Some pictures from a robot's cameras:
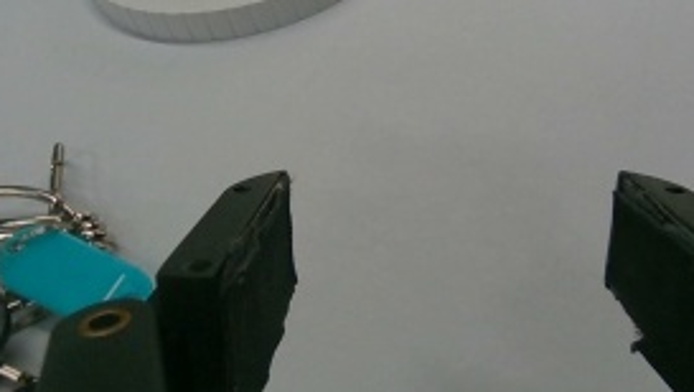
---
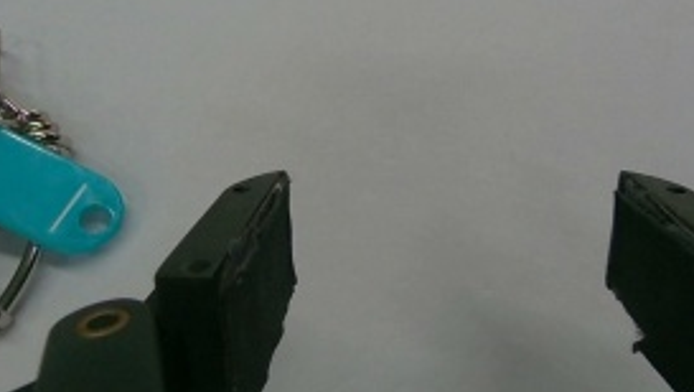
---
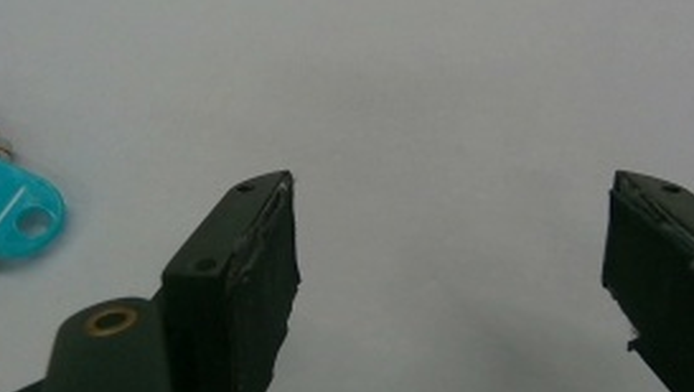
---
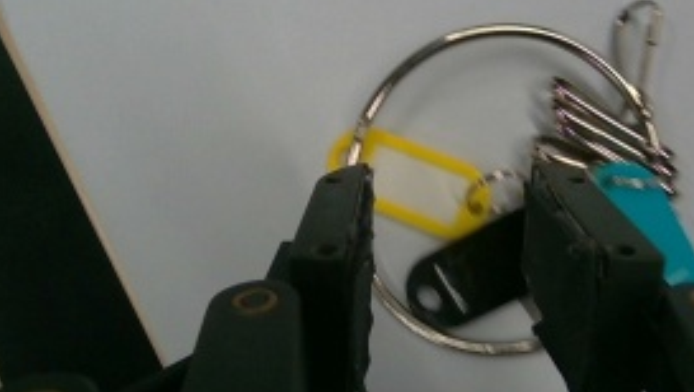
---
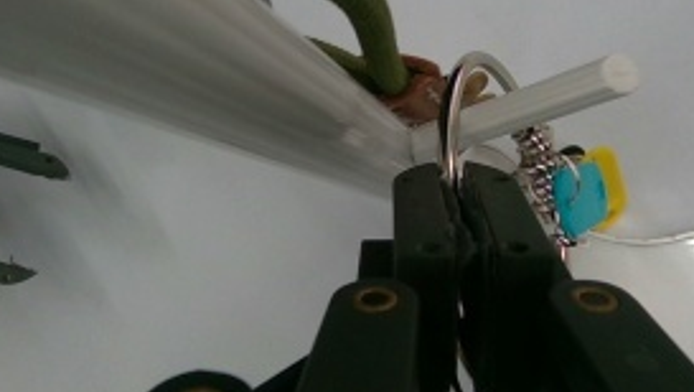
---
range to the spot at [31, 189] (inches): 14.3
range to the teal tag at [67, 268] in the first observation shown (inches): 7.0
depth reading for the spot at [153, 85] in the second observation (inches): 7.0
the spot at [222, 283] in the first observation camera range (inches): 2.8
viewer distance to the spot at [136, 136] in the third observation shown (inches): 6.6
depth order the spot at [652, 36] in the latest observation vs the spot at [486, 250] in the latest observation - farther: spot at [652, 36] in the latest observation
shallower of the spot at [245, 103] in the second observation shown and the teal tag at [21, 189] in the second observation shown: teal tag at [21, 189] in the second observation shown
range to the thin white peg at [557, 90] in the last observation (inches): 3.6
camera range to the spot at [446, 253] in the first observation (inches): 6.8
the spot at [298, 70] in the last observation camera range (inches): 3.0
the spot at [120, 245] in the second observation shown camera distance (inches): 6.0
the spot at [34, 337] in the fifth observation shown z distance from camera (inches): 13.8
